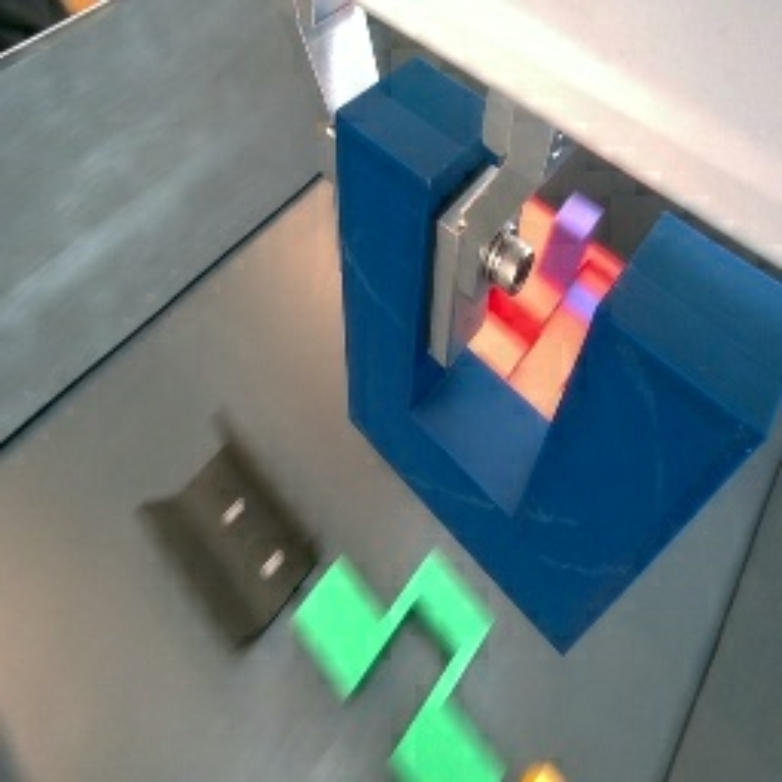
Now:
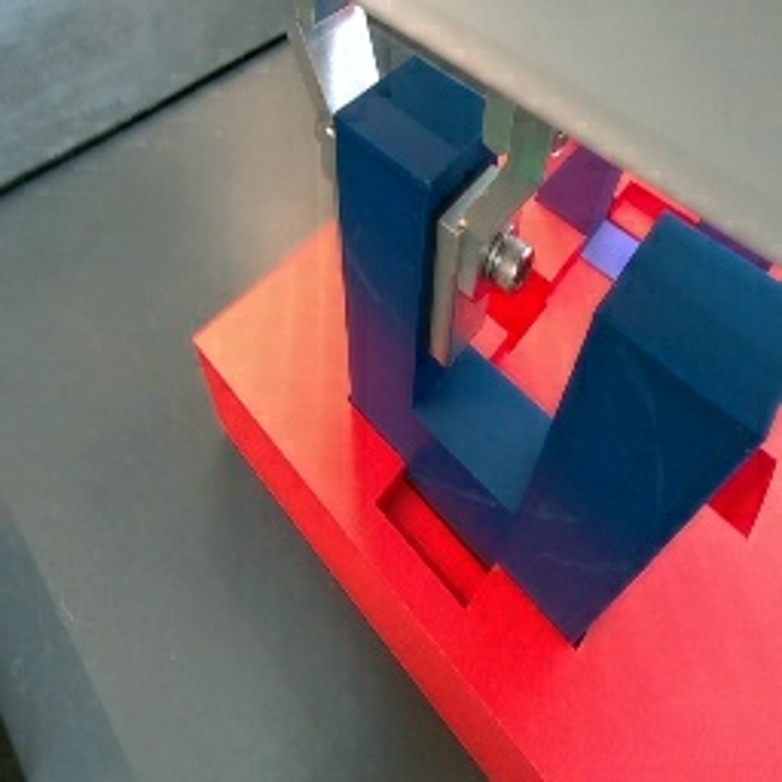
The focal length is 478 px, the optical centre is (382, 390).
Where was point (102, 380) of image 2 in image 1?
[306, 374]
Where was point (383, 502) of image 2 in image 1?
hidden
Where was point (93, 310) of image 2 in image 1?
[291, 334]
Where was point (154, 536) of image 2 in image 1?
[352, 453]
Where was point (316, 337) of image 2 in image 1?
hidden
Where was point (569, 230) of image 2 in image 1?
[555, 290]
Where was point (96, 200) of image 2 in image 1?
[274, 263]
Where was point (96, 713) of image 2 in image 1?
[343, 529]
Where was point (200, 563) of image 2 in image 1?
[377, 465]
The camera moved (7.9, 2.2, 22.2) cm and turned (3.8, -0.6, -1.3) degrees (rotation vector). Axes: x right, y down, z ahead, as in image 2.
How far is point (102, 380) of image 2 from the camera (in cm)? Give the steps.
In image 1: (306, 374)
Lens distortion: small
Corrected for the turn = (306, 374) rotated by (-3.8, 0.6, 1.3) degrees = (311, 404)
Disparity in x = 311 − 102 = 209 px
Pixels from centre = 311 − 382 = -71 px
Depth = (focal length × move right − pixels from centre × move ahead) ÷ disparity = (478 × 7.9 − (-71) × 22.2) ÷ 209 = (3776.2 − (-1576.2)) ÷ 209 = 5352.4 ÷ 209 = 25.6 cm
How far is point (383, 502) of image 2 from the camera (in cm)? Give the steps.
In image 1: hidden, so can't triangulate
Depth by eye ≈ 17.4 cm
